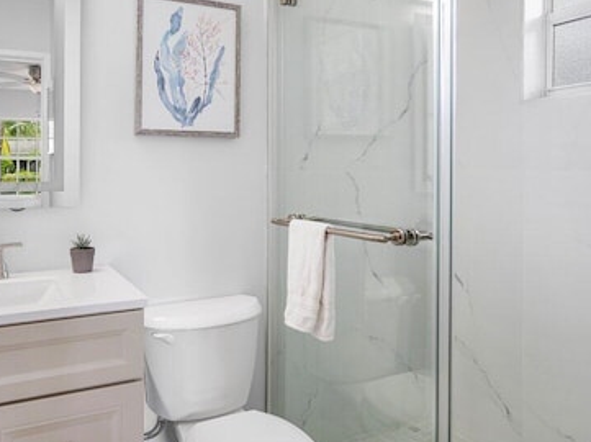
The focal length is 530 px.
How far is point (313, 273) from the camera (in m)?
1.666
